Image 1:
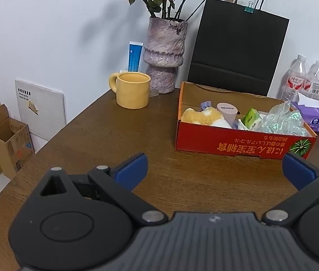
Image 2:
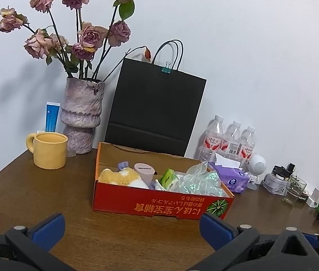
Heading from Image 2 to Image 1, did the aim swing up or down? Down
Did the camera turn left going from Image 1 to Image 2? No
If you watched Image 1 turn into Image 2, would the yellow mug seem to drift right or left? Left
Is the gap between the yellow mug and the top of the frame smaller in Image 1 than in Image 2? Yes
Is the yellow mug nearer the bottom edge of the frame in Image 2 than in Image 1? Yes
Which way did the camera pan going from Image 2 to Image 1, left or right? Left
